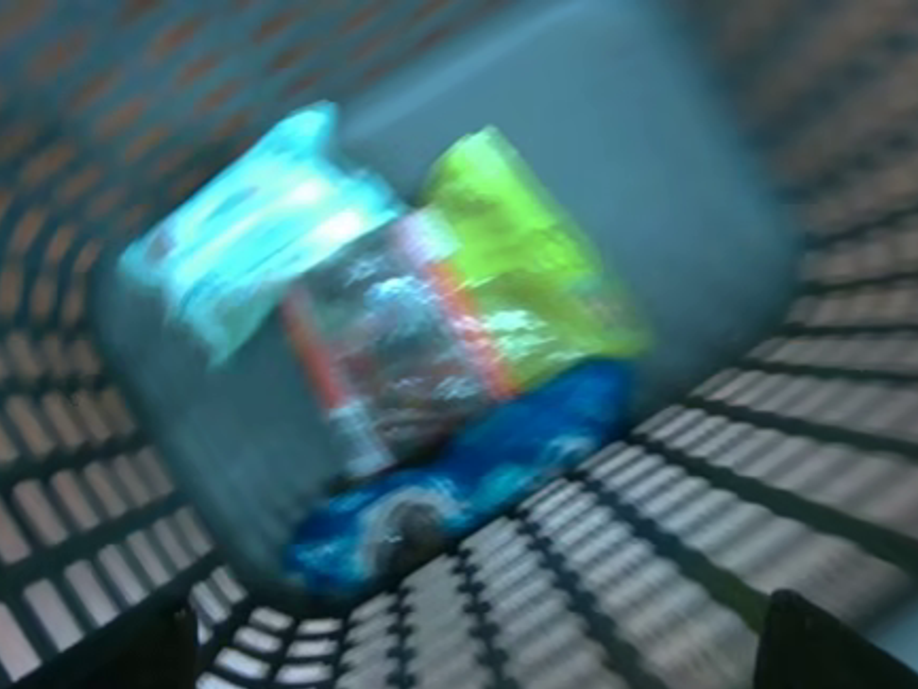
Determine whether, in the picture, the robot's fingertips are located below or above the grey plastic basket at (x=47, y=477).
below

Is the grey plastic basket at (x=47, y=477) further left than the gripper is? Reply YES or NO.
YES

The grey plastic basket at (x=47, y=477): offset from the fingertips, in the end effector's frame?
left by 17.0 centimeters, down by 8.3 centimeters and forward by 16.1 centimeters

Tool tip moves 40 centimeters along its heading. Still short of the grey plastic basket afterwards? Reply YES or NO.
NO

